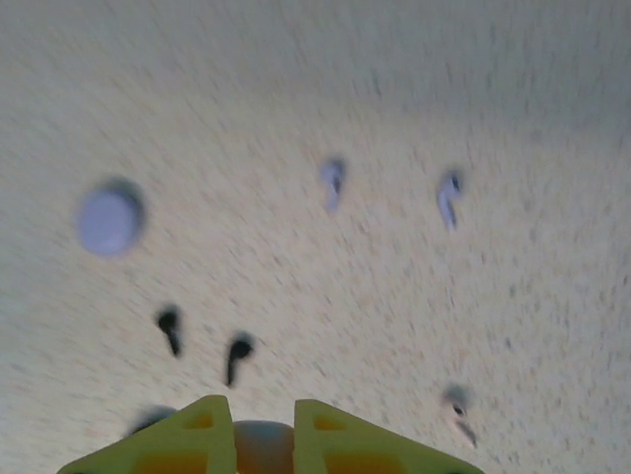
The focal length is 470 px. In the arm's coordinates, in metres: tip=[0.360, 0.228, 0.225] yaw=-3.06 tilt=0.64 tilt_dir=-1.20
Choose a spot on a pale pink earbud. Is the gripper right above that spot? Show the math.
Pale pink earbud: pixel (266, 455)
Spot straight below the gripper: (268, 421)
Gap right in the image ≈ 0.000 m
Gap up in the image ≈ -0.006 m
Image right, in the arm's axes = (cos(yaw), sin(yaw)) = (cos(-3.06), sin(-3.06)) = (-0.997, -0.082)
Image up, in the arm's axes = (-sin(yaw), cos(yaw)) = (0.082, -0.997)
Move = gap right × image right + gap up × image up = 0.000 × (-0.997, -0.082) + (-0.006) × (0.082, -0.997) = (0.000, 0.006) m
New position = tip + move = (0.360, 0.228) + (0.000, 0.006) = (0.360, 0.234) m
Distance to move = √(0.000² + 0.006²) = 0.006 m
Lined up (within 0.02 m)? 0.006 < 0.02, so yes
